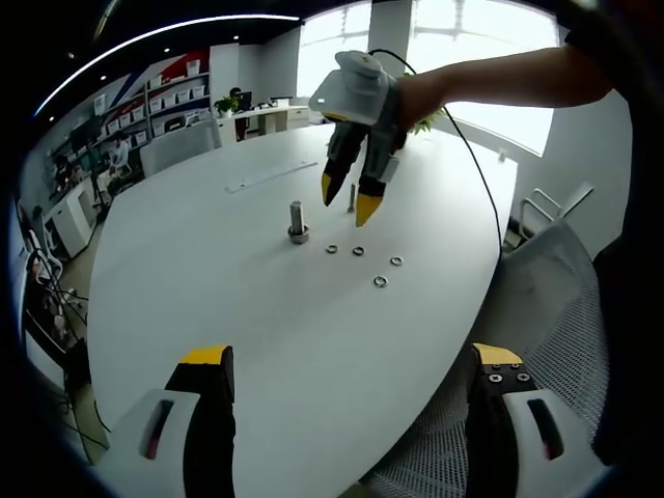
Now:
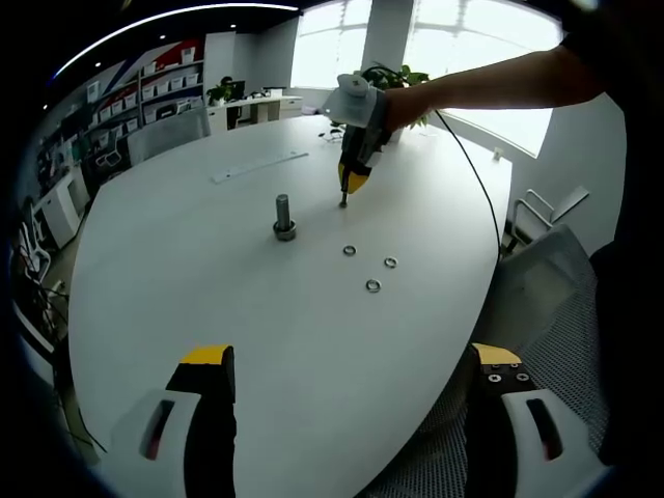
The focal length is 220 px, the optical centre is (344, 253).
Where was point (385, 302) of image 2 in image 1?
[390, 299]
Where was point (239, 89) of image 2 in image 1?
[246, 100]
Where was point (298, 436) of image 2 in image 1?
[310, 419]
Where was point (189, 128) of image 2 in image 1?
[199, 139]
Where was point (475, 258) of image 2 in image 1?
[478, 254]
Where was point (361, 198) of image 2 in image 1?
hidden
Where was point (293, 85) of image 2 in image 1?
[299, 95]
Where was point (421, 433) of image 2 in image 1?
[426, 418]
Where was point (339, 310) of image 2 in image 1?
[349, 304]
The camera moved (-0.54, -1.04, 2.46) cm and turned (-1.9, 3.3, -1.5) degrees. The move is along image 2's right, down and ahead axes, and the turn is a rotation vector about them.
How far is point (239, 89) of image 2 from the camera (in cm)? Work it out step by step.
Same point in image 1: (246, 100)
Lens distortion: too large to triangulate
Estimated depth ≈ 254.9 cm
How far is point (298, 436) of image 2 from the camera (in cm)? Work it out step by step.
Same point in image 1: (310, 419)
Lens distortion: too large to triangulate
Estimated depth ≈ 13.9 cm
